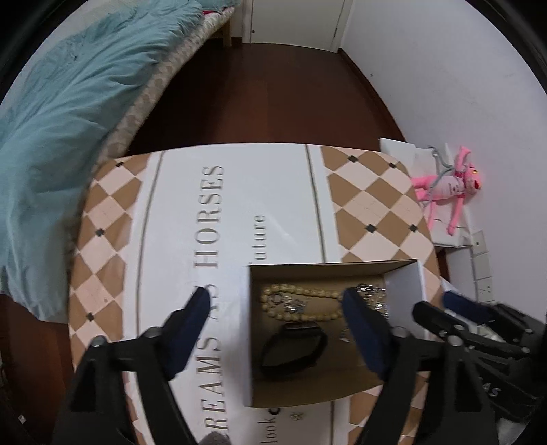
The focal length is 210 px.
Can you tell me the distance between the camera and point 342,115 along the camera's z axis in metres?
1.021

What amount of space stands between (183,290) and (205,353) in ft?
0.244

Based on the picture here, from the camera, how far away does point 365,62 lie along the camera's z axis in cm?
108.4

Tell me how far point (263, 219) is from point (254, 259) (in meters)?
0.050

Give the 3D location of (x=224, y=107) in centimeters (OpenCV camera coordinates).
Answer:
(-26.8, -65.5, 94.1)

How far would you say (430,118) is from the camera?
66.6 centimetres

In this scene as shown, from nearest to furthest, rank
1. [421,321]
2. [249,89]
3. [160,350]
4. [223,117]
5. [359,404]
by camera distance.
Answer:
[160,350]
[421,321]
[359,404]
[223,117]
[249,89]

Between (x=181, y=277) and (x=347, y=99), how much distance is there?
138.9cm

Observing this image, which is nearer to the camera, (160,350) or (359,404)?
(160,350)

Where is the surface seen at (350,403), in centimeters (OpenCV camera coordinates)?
(9.1, 20.6, 17.9)

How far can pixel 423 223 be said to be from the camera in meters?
0.278

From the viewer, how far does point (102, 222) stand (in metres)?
0.225

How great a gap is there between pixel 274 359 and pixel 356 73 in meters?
1.894

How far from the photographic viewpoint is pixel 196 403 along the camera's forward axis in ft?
0.542

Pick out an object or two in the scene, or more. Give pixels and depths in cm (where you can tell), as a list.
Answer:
- tablecloth [273, 205]: 26.0 cm
- beige bead necklace [307, 292]
- black watch band [293, 346]
- teal duvet [68, 119]
- open cardboard box [246, 342]: 14.0 cm
- silver chain [372, 291]

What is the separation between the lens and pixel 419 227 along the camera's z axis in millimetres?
274

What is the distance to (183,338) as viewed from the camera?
7.6cm

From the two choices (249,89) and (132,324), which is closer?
(132,324)
